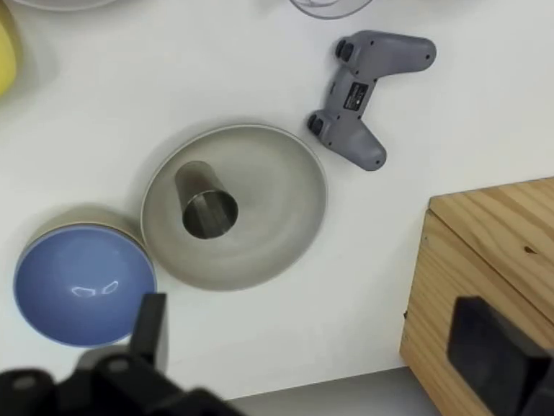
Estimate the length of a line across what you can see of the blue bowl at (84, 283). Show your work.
True size: about 15.0 cm
Opposite edges: (14, 285), (156, 285)
Size in pixels = 156 - 14 = 142 px
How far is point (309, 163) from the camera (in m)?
0.617
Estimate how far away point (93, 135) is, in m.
0.573
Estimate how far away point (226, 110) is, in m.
0.583
